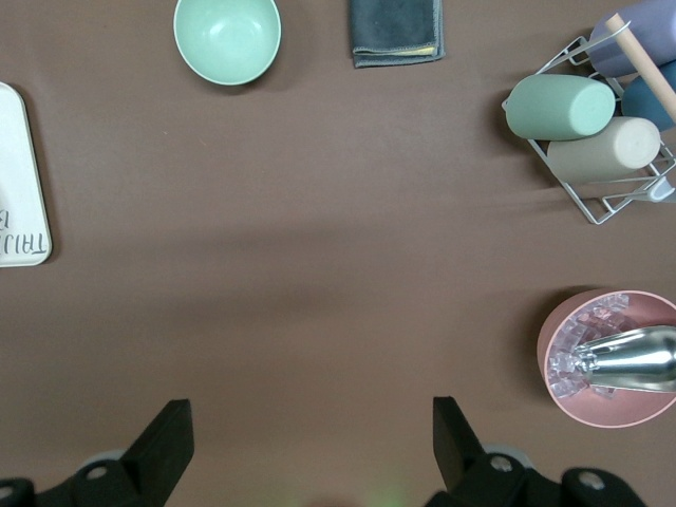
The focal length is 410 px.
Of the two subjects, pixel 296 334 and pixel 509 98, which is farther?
pixel 296 334

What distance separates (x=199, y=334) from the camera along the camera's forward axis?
2.116 ft

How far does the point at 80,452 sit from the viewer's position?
0.689m

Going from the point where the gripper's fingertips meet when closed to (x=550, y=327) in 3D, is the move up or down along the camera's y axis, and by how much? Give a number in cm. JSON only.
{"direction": "down", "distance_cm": 4.1}

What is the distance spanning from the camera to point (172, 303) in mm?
637

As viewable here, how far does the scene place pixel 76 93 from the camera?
0.583 meters

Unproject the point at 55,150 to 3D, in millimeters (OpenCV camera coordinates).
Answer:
(-422, -155, 599)

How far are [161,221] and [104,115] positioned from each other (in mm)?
170

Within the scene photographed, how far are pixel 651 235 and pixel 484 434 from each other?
0.398 m

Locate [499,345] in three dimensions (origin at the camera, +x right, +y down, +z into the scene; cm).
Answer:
(24.7, 14.1, 63.5)

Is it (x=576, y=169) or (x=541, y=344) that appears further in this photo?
(x=541, y=344)

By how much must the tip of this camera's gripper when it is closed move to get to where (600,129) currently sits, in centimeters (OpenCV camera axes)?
(29.1, -19.5, 27.3)

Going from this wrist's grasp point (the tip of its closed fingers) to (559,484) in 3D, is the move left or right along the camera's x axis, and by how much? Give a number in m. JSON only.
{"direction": "right", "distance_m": 0.067}

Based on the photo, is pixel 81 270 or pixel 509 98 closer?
pixel 509 98

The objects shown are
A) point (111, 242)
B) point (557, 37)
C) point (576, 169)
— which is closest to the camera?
point (576, 169)

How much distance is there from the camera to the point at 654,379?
54.2 cm

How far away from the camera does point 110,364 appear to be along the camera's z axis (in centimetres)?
65.9

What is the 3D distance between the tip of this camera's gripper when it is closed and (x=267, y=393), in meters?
0.534

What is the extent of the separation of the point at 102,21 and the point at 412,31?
429 millimetres

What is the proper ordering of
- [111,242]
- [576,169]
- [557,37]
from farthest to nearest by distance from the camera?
[111,242] > [557,37] > [576,169]

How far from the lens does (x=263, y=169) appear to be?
0.596 meters

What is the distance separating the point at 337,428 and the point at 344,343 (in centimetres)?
14.8

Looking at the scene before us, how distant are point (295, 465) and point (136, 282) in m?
0.396

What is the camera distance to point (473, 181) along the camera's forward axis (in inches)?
23.23

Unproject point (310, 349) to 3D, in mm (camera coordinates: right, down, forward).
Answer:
(-48, 148, 644)

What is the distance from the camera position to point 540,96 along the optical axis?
18.26 inches

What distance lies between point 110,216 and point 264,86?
303 millimetres
